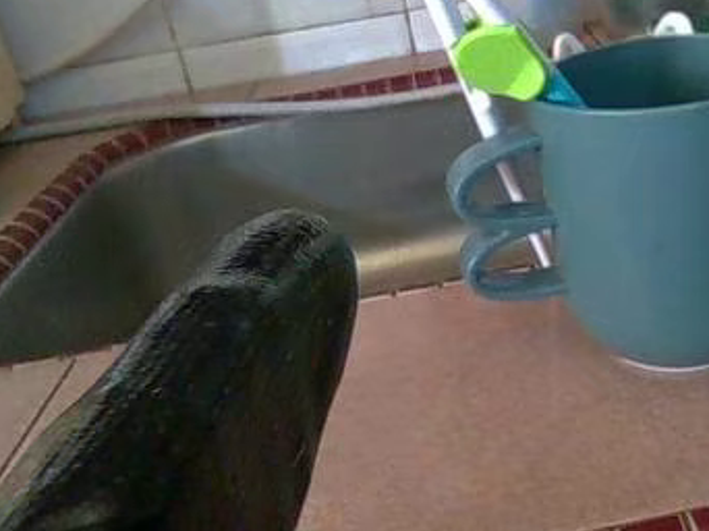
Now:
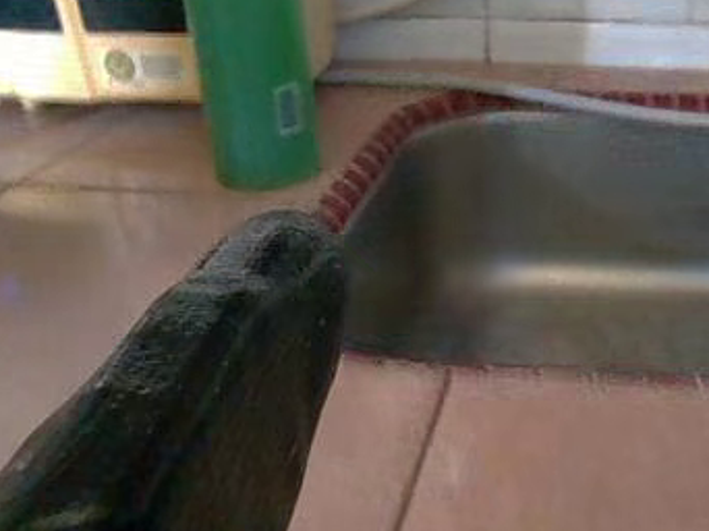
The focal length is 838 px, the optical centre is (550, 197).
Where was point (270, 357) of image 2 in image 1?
on the gripper
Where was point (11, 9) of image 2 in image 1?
out of view
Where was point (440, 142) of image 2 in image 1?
[138, 172]
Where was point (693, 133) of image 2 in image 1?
[384, 114]
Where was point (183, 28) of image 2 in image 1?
out of view
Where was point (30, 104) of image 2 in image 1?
out of view
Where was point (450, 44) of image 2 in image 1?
[148, 81]
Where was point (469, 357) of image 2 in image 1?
hidden
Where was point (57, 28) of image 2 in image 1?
out of view
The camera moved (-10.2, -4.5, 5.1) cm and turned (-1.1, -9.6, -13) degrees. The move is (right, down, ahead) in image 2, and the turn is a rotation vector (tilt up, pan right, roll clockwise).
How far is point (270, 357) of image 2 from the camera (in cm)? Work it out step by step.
Same point in image 1: it moves with the camera, so can't triangulate
Depth by eye: about 7.8 cm
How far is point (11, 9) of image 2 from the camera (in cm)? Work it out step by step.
Same point in image 1: out of view, so can't triangulate
Depth by eye: about 50.9 cm
